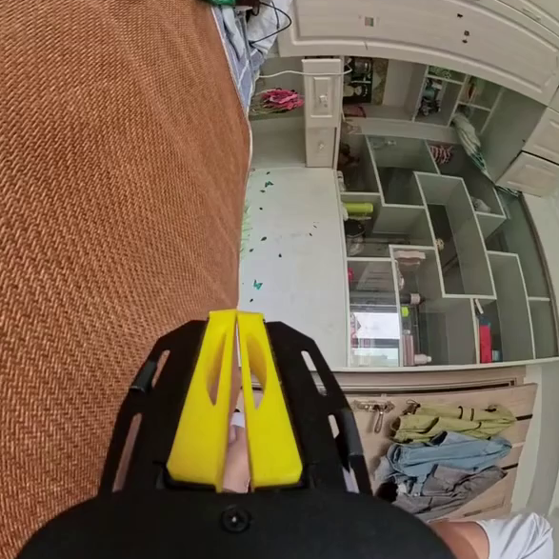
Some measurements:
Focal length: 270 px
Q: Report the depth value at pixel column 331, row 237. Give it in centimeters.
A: 206.7 cm
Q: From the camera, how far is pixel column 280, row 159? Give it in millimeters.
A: 2346 mm
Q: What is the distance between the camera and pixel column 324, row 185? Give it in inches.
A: 87.9 in
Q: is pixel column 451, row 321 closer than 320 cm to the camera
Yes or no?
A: yes
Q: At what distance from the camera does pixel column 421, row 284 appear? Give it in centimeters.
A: 212.0 cm
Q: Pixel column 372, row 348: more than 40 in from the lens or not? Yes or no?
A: yes
